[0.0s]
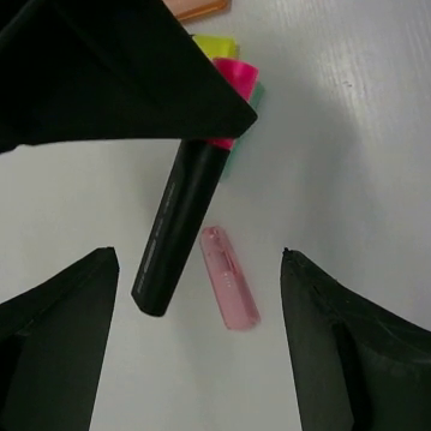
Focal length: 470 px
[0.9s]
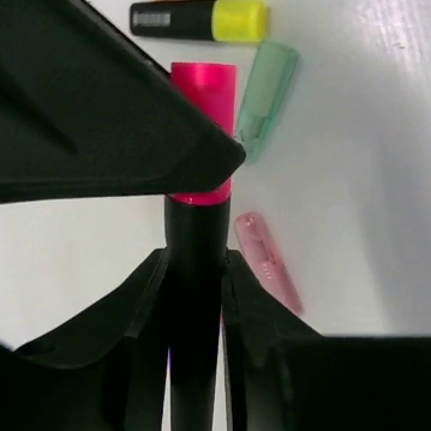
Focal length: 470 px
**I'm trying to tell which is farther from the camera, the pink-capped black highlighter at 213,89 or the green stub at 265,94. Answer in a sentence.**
When the pink-capped black highlighter at 213,89 and the green stub at 265,94 are compared by camera distance, the farther is the green stub.

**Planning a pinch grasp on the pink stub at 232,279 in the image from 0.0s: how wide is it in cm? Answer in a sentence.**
The real width of the pink stub at 232,279 in the image from 0.0s is roughly 2.7 cm.

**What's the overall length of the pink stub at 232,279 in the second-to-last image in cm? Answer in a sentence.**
The estimate for the length of the pink stub at 232,279 in the second-to-last image is 8.6 cm.

